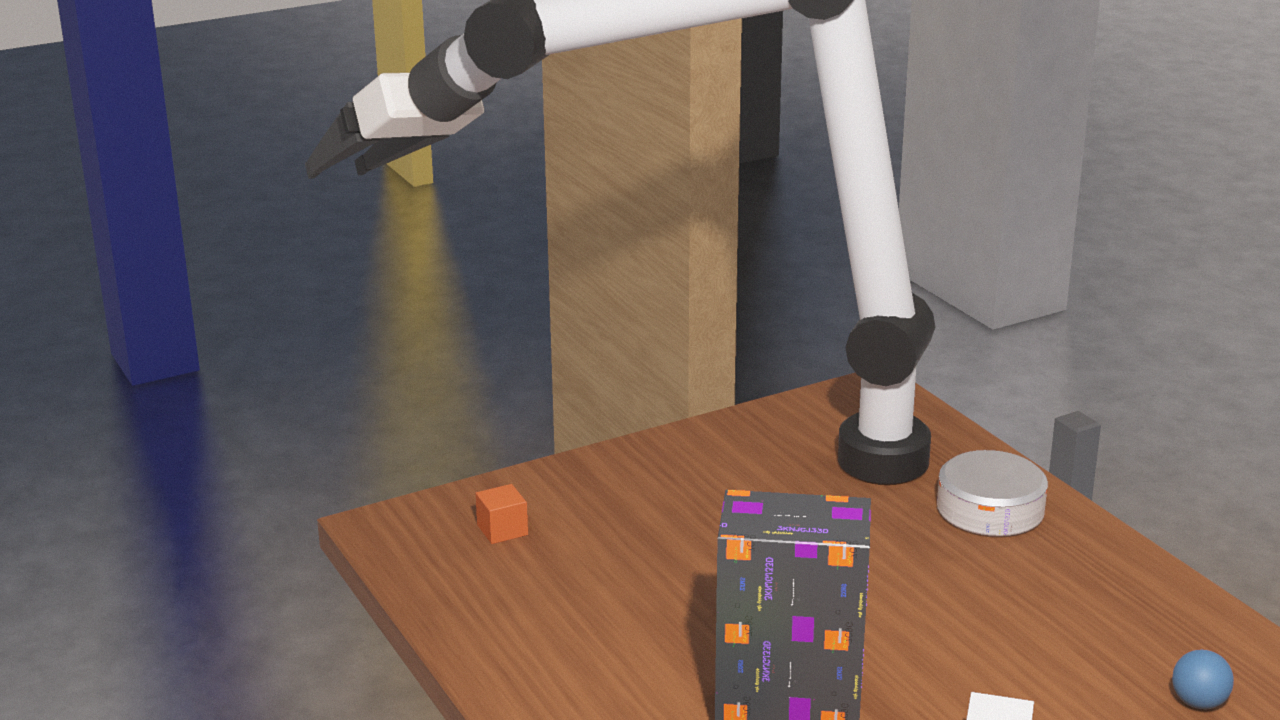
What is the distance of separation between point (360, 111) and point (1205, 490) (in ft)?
6.49

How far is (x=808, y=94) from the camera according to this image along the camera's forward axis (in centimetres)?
486.5

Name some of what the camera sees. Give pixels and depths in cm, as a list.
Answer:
- ball [1202,679]: 122.0 cm
- can [992,493]: 142.8 cm

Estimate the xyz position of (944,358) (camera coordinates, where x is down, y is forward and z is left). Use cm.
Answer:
(-0.3, 347.0, -57.8)

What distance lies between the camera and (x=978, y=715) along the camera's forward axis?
3.805 feet

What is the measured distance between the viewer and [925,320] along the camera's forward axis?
4.856ft

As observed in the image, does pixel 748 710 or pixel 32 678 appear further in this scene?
pixel 32 678

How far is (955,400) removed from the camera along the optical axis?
10.888ft

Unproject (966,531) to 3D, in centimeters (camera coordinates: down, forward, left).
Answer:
(13.5, 144.2, -25.7)

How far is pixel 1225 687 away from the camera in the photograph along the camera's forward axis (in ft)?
4.01

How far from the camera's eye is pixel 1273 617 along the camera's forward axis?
8.873ft

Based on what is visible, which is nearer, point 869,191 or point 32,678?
point 869,191

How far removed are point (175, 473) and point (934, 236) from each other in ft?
5.11

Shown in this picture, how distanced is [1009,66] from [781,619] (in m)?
2.37

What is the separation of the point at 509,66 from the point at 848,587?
482 millimetres

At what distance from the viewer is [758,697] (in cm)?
119.2

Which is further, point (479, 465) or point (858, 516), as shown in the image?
point (479, 465)

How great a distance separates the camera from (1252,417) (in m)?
3.25
